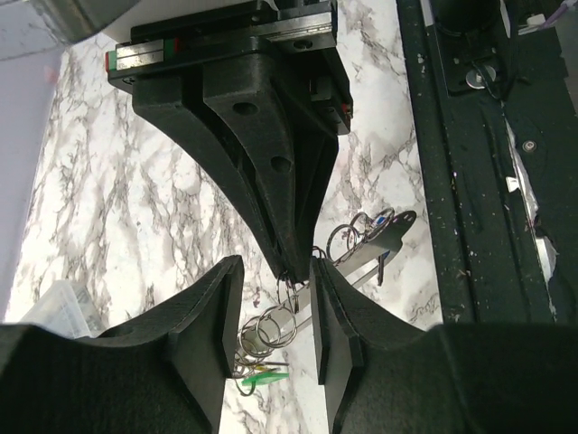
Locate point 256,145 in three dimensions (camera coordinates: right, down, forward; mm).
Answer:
(-13, -28, 130)

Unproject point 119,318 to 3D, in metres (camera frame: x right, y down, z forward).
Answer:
(-0.249, 0.140, 0.508)

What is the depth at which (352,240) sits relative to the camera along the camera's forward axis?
407 mm

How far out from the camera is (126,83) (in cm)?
12.1

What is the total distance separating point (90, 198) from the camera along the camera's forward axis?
0.607 metres

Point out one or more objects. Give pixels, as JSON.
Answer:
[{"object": "blue key", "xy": [379, 220]}, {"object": "green key", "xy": [264, 379]}, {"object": "keyring", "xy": [350, 237]}]

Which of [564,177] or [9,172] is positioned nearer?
[564,177]

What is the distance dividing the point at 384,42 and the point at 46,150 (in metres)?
0.666

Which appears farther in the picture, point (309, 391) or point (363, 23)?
point (363, 23)

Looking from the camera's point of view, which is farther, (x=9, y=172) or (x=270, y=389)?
(x=9, y=172)

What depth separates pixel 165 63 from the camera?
11.1 centimetres

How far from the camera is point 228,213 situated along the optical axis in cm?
48.4

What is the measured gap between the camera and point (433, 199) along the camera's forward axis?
388 mm

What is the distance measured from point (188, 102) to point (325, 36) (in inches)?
1.88

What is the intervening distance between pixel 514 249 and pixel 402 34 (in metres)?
0.306

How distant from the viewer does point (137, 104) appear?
11.5 centimetres

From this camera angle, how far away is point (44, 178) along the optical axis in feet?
2.228

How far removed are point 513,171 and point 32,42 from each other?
40.3cm
